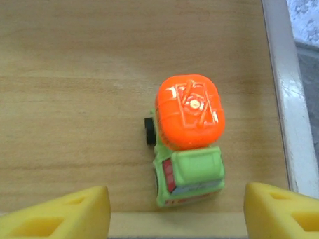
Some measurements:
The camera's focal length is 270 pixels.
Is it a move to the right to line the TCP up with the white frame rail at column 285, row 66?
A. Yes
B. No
A
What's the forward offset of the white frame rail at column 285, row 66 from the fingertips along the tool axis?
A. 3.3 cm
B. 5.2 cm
B
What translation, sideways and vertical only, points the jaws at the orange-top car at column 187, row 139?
right: 0.4 cm, up: 1.3 cm
